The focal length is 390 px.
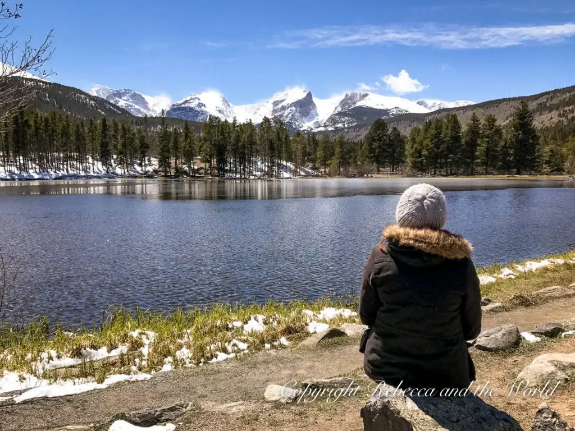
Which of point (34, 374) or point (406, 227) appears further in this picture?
point (34, 374)

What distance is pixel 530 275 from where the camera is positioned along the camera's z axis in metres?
16.5

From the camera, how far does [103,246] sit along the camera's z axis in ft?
84.1

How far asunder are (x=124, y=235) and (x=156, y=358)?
77.4 ft

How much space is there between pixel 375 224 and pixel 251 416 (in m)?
29.2

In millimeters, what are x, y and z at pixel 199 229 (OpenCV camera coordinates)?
(-7437, 1204, 32438)

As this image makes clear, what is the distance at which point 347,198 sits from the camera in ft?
191

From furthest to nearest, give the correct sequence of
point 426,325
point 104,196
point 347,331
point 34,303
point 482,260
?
point 104,196
point 482,260
point 34,303
point 347,331
point 426,325

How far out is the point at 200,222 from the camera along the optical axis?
36312mm

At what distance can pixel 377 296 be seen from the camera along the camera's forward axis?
419 centimetres

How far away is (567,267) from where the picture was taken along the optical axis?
1753cm

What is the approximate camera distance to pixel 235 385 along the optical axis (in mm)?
7254

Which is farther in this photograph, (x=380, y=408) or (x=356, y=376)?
(x=356, y=376)

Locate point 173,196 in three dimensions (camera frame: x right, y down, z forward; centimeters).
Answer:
(-1898, -312, 6406)

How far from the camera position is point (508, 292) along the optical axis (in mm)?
13969

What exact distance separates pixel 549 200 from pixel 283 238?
40684 mm

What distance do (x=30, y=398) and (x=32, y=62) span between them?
19.8 ft

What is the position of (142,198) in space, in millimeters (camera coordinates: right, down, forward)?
(-22163, -2539, 59125)

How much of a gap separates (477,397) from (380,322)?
145 centimetres

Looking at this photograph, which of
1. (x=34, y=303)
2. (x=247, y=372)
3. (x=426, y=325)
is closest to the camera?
(x=426, y=325)

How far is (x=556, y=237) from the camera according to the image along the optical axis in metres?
27.7

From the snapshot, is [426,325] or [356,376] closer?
[426,325]

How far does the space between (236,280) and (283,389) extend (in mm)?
12277
